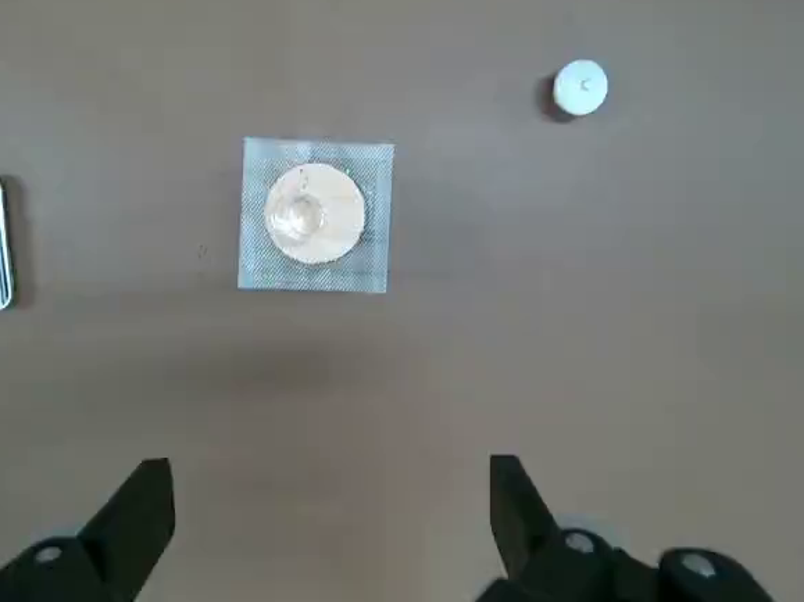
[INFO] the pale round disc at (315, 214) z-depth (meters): 0.444
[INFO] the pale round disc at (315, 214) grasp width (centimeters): 8.3
